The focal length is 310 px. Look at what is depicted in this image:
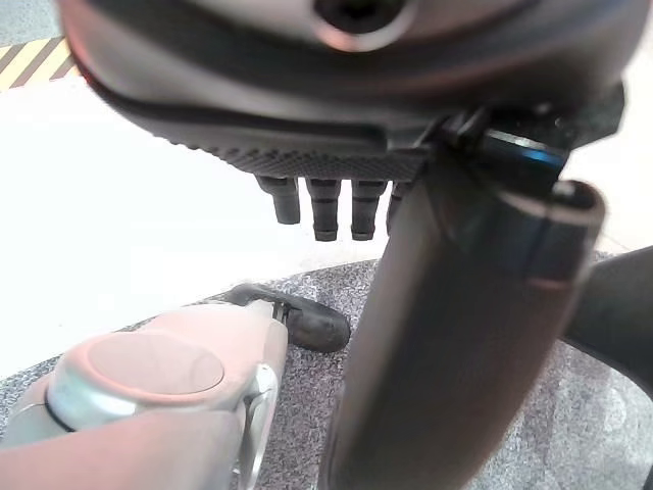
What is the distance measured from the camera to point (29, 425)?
141 mm

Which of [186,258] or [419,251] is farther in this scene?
[186,258]

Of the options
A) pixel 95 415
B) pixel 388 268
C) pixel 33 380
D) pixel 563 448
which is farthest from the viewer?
pixel 563 448

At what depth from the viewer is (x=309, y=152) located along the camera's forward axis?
2.70 inches

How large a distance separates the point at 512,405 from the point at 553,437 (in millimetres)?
614

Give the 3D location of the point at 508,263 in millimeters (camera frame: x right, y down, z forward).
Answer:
(29, 1, 53)

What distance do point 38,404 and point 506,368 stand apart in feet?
0.68

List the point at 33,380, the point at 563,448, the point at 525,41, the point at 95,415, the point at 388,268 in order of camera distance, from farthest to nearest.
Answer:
the point at 563,448 → the point at 33,380 → the point at 95,415 → the point at 388,268 → the point at 525,41

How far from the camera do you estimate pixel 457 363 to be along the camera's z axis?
62 mm

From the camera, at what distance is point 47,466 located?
99mm

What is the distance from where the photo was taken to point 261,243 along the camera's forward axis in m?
0.48

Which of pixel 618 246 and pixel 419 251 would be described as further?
pixel 618 246

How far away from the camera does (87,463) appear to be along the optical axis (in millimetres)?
106

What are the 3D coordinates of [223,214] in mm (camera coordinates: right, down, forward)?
(-181, -66, 481)

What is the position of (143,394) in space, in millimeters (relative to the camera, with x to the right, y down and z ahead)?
(-94, 65, 148)

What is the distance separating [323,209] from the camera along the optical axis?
0.602 feet

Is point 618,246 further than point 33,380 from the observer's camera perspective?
Yes

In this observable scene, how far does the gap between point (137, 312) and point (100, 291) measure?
0.06 metres

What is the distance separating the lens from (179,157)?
0.48m

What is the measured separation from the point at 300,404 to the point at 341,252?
0.24m

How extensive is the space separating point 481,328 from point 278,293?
1.357 ft

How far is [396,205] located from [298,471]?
1.445 feet

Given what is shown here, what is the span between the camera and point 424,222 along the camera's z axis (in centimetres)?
6.0
